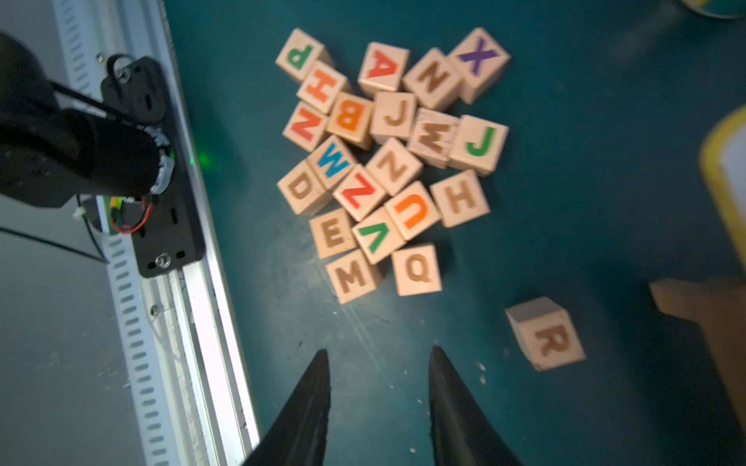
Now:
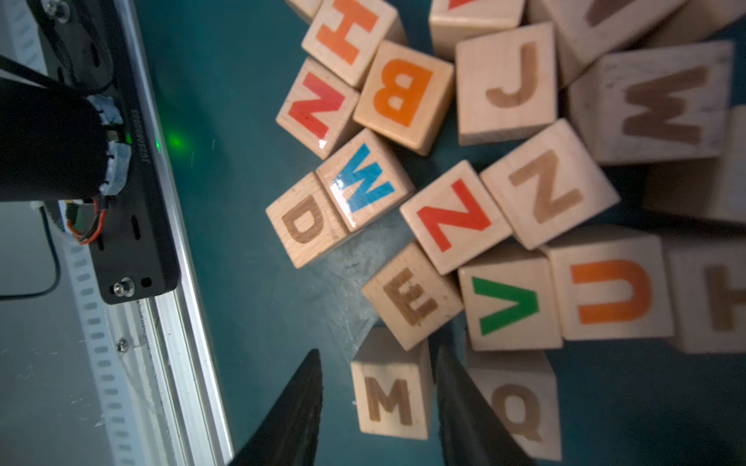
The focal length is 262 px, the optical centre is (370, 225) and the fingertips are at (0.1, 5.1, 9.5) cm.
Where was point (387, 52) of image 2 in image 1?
[342, 96]
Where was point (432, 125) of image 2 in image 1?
[364, 131]
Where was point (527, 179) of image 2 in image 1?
[384, 164]
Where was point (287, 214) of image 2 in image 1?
[291, 183]
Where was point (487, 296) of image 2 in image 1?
[366, 235]
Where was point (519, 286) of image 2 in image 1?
[377, 223]
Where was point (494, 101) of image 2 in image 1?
[386, 122]
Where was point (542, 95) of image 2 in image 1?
[407, 123]
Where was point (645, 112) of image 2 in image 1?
[430, 134]
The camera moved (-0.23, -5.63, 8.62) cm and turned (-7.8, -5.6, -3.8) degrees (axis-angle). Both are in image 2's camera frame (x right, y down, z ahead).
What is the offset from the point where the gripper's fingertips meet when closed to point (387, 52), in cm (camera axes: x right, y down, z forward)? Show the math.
Match in image 1: (342, 96)
Lens distortion: small, but non-square pixels can throw off triangulation
Estimated depth ≈ 9.8 cm
Right of the camera ≈ 0.6 cm
Down from the camera ≈ -6.1 cm
From the fingertips = (right, down, depth) - fingertips = (0.6, -6.1, 9.8) - (0.1, 5.1, 9.5) = (0.5, -11.2, 0.3) cm
Between the fingers? no
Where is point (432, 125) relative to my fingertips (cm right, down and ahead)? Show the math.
Match in image 1: (364, 131)
Lens distortion: small, but non-square pixels can throw off triangulation
Estimated depth ≈ 9.9 cm
Right of the camera ≈ 2.3 cm
Down from the camera ≈ -3.5 cm
From the fingertips = (right, down, depth) - fingertips = (2.3, -3.5, 9.9) - (0.1, 5.1, 9.5) = (2.2, -8.6, 0.4) cm
Between the fingers? no
